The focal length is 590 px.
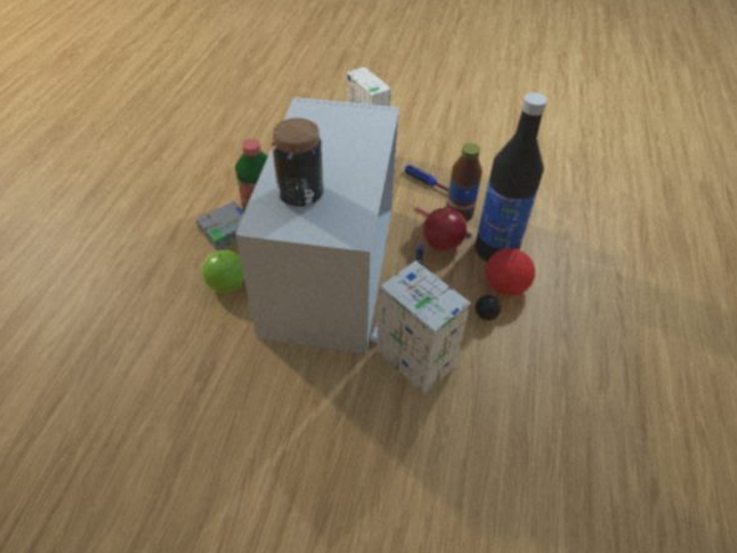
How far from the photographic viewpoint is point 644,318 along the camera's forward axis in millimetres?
944

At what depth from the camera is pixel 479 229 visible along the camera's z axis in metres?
0.992

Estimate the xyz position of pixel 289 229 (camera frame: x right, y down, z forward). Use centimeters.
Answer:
(-10.0, -5.9, 74.0)

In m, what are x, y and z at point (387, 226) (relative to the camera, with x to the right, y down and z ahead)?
(0.034, -0.091, 1.054)

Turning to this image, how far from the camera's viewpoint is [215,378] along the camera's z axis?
85.5 centimetres

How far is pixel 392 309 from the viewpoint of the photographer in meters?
0.784

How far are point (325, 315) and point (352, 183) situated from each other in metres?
0.188

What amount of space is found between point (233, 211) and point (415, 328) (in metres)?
0.447

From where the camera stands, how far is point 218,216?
103.2 cm

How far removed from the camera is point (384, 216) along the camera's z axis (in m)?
1.071

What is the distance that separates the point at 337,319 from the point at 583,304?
0.406 metres

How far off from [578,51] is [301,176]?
1084 mm

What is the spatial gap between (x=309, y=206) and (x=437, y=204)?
396 mm

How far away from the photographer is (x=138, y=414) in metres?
0.815

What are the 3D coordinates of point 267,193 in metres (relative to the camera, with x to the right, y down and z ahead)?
(-0.136, -0.111, 0.784)

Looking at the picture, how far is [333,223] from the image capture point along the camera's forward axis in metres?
0.749

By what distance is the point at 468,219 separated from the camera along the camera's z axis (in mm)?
1076

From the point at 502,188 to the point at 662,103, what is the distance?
2.289 feet
